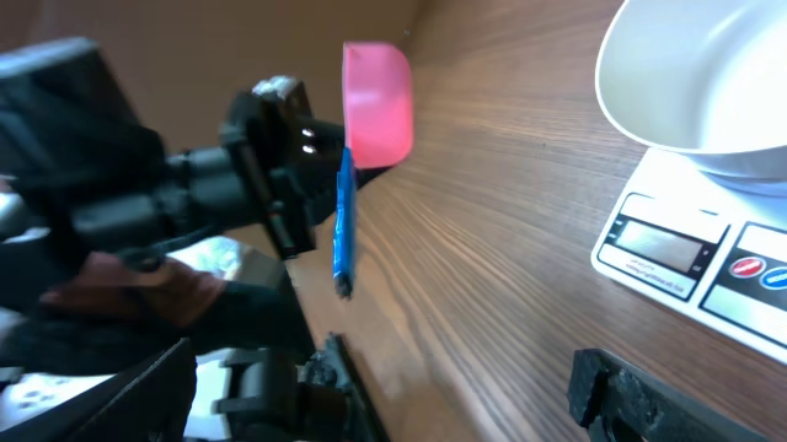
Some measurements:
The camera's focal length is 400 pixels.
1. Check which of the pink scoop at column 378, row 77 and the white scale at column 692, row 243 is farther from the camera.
white scale
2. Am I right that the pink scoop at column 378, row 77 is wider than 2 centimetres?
yes
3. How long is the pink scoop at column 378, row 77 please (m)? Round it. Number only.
0.07
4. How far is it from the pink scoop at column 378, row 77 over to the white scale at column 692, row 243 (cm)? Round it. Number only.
21
